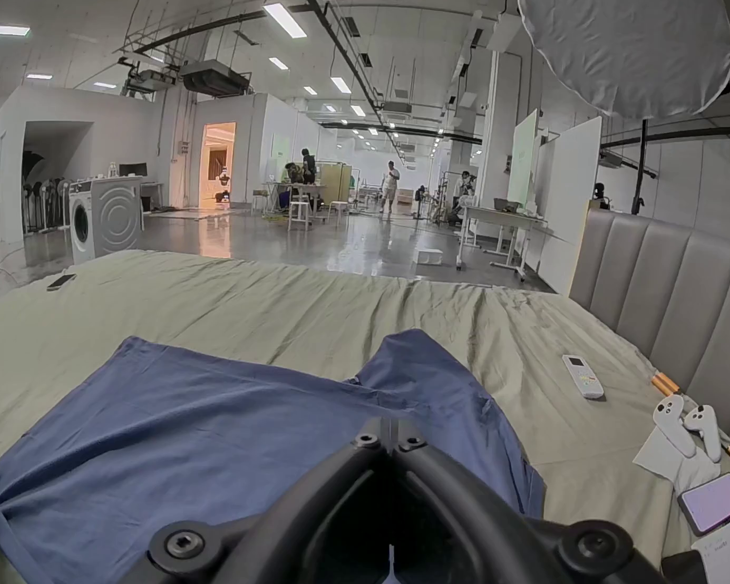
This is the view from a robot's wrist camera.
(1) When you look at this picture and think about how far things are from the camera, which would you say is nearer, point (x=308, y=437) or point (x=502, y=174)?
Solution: Point (x=308, y=437)
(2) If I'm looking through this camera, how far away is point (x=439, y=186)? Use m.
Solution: About 6.73 meters
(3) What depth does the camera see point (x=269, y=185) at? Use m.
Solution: About 6.59 meters
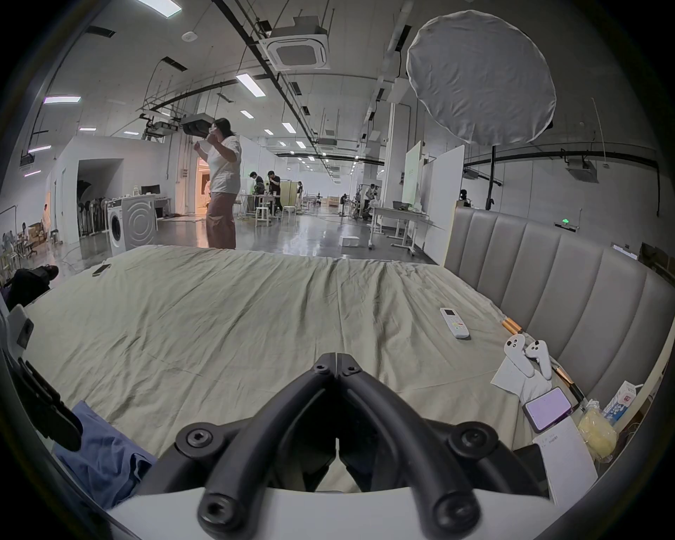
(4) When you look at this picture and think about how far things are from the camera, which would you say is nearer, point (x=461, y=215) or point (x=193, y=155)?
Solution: Point (x=461, y=215)
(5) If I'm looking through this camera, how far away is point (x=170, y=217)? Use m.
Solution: About 5.27 meters
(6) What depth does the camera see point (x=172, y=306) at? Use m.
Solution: About 0.43 meters
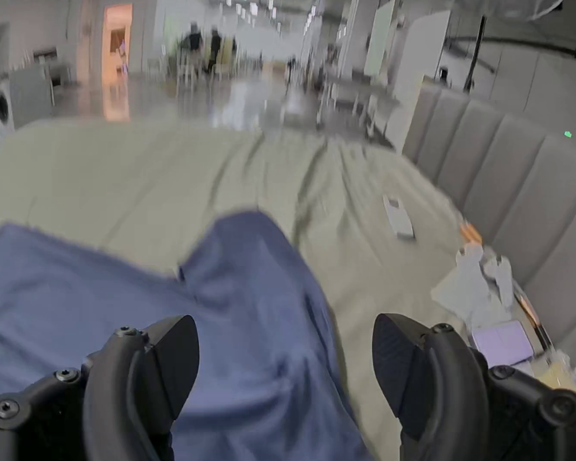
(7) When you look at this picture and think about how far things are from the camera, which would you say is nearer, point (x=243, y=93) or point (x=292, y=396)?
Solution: Point (x=292, y=396)
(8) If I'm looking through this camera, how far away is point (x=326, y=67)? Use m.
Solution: About 5.86 meters
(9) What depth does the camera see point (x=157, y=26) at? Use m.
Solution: About 4.38 meters
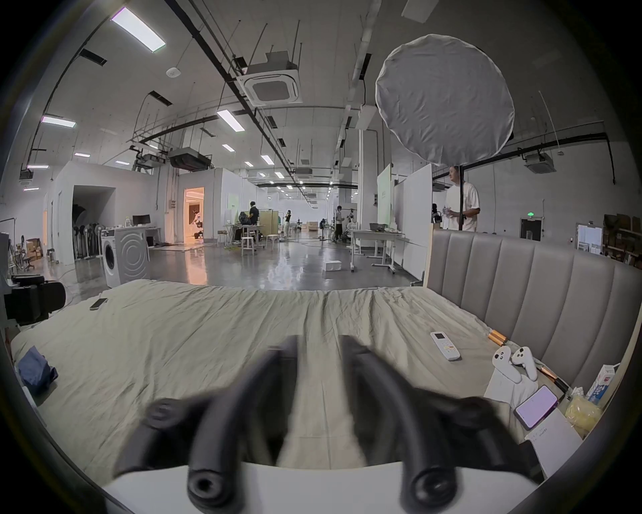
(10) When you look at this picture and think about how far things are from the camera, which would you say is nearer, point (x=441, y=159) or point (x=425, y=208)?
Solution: Point (x=441, y=159)
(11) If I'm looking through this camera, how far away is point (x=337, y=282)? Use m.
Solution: About 2.75 meters
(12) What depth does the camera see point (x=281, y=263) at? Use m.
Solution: About 3.94 meters
